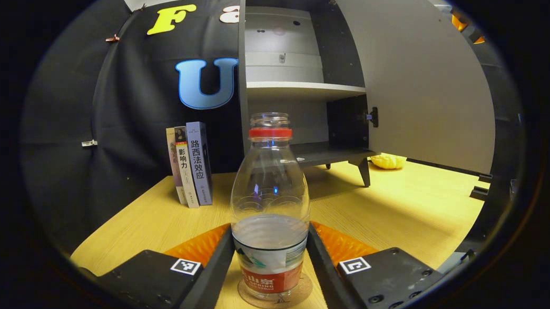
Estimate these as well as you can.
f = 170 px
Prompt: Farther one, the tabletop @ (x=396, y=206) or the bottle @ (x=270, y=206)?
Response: I'd go with the tabletop.

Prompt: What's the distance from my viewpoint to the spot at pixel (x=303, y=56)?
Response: Approximately 22.7 inches.

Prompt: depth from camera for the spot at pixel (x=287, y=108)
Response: Its depth is about 22.8 inches.

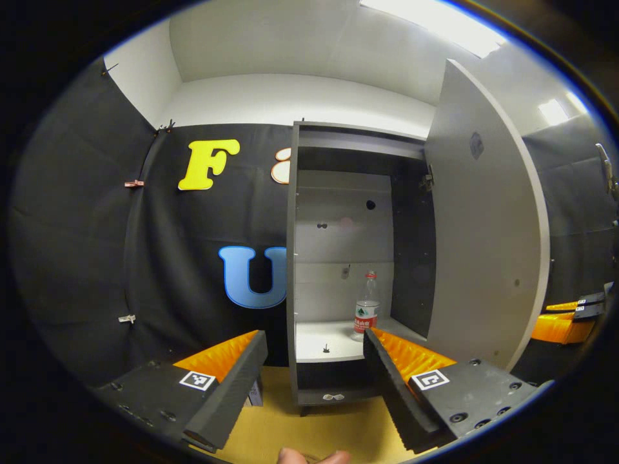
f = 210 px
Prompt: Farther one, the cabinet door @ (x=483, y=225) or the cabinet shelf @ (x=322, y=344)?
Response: I'd go with the cabinet shelf.

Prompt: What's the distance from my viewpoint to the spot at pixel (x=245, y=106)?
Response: Approximately 38.8 inches.

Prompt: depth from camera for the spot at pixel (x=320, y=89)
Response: Its depth is about 42.8 inches.

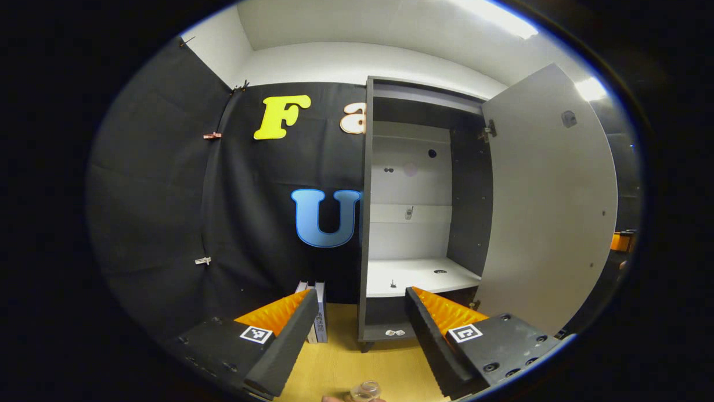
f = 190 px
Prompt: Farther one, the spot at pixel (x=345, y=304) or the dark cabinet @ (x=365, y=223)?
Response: I'd go with the spot at pixel (x=345, y=304).

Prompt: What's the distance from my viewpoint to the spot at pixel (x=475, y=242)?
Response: Approximately 18.6 inches.

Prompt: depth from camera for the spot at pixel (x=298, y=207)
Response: Its depth is about 31.1 inches.

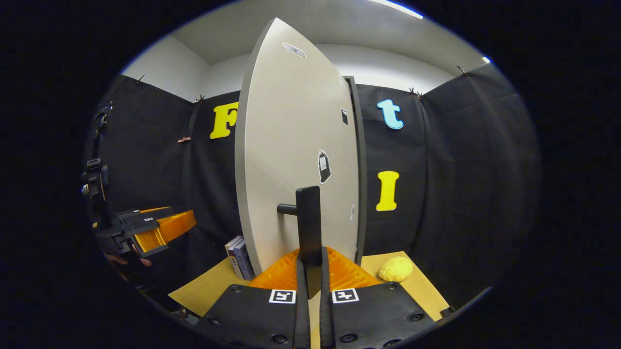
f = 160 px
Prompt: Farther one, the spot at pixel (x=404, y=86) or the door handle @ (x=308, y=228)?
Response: I'd go with the spot at pixel (x=404, y=86).

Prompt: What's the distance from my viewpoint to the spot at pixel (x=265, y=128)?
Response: Approximately 5.3 inches.

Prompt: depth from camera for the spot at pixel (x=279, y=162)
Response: Its depth is about 5.9 inches.

